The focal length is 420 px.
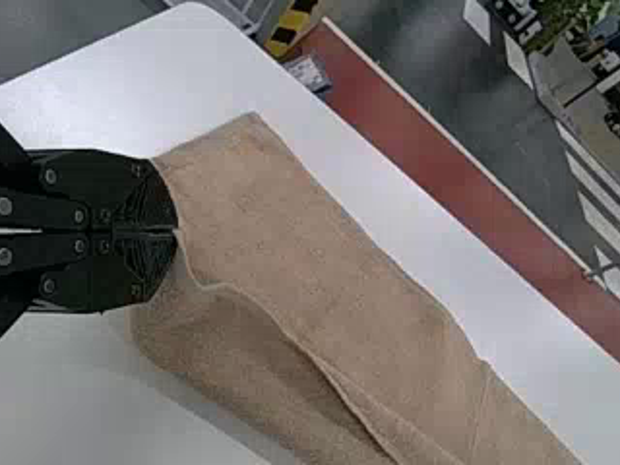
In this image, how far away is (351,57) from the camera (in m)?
2.832

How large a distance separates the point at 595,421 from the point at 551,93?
23.065 feet

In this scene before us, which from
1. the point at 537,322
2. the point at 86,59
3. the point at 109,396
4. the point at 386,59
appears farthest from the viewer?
the point at 386,59

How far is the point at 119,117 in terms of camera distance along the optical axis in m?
0.358

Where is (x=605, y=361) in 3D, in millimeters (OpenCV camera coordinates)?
(486, 212, 675)

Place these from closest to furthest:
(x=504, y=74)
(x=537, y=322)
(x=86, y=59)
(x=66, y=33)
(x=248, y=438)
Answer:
(x=248, y=438) → (x=86, y=59) → (x=537, y=322) → (x=66, y=33) → (x=504, y=74)

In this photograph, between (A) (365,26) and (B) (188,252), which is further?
(A) (365,26)

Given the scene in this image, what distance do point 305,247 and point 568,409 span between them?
1.400 feet

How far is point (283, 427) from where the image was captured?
29.4 centimetres

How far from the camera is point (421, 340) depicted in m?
0.425

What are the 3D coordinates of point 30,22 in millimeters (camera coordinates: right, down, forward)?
(-952, -716, 1429)

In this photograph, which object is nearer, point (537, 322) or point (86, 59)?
point (86, 59)

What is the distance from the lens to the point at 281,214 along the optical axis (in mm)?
407

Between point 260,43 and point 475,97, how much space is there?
108.52 inches

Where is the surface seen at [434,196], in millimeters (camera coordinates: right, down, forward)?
(747, -214, 2489)

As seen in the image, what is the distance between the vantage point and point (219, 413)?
281 millimetres

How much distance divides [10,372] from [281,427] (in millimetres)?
168

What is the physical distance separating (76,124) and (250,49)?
0.270 meters

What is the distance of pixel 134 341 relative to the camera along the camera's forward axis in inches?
10.72

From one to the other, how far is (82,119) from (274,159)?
17.8 centimetres

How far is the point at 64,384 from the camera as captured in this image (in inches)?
9.41

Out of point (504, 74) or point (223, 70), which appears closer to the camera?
point (223, 70)

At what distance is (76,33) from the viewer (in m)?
1.521
